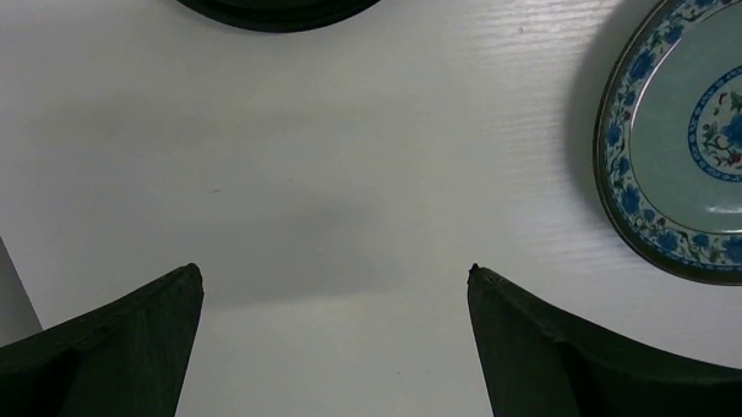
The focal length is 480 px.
How far ahead of your fingertips is the blue-grey patterned plate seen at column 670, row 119, counting only the way the gripper faces?
(a) 0.172 meters
(b) 0.042 meters
(c) 0.085 meters
(d) 0.348 meters
(c) 0.085 meters

Does the blue-grey patterned plate lie on the left-hand or right-hand side of the gripper?
(a) left
(b) right
(b) right

